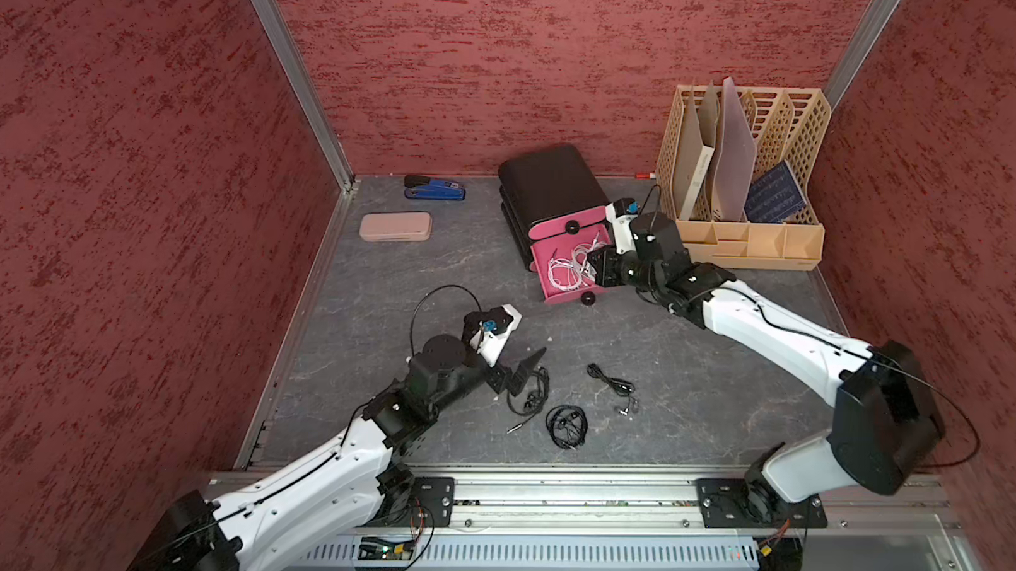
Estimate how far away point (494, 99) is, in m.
1.077
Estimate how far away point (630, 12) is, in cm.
91.2
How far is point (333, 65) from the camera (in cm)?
101.0
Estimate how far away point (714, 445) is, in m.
0.825
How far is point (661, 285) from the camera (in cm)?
64.6
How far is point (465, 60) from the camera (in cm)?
99.4
